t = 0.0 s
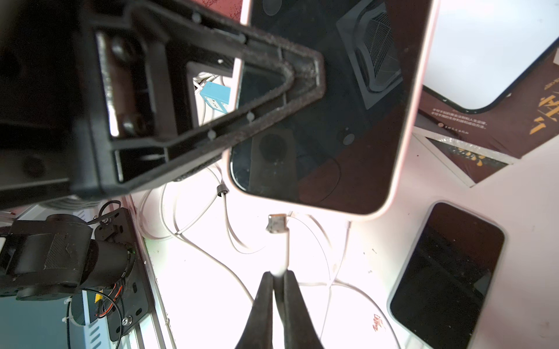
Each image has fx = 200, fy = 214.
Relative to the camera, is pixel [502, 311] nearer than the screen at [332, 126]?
No
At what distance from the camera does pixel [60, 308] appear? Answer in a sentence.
From the viewpoint of this photo, pixel [60, 308] is 33.2 cm away.
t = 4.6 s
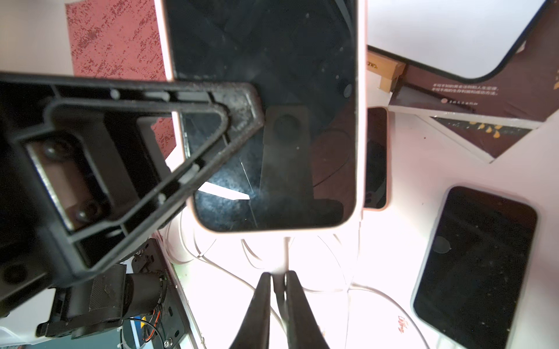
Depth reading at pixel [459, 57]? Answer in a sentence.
Pixel [459, 57] has a depth from the camera of 21.7 cm.
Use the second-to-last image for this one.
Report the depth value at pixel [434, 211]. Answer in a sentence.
The distance from the camera to pixel [434, 211] comes out to 24.9 cm.
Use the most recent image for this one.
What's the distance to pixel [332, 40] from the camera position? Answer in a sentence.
The distance between the lens and pixel [332, 40] is 7.1 cm.
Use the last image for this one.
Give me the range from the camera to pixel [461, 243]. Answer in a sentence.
As far as I can tell, pixel [461, 243] is 21.1 cm from the camera.
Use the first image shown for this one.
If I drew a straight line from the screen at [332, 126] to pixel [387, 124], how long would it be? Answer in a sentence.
The distance of the screen at [332, 126] from pixel [387, 124] is about 2.2 cm.
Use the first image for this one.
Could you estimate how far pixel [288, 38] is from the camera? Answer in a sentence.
From where the picture was taken, pixel [288, 38] is about 7.7 cm away.
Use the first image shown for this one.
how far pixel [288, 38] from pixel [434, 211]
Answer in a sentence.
As the crow flies, pixel [288, 38] to pixel [434, 211] is 27.8 cm.
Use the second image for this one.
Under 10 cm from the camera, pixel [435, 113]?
No
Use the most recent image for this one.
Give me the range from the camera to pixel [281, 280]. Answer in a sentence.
The camera is separated from pixel [281, 280] by 9.6 cm.
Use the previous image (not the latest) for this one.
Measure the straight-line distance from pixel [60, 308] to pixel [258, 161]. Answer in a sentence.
Pixel [258, 161] lies at a distance from pixel [60, 308] of about 49.1 cm.
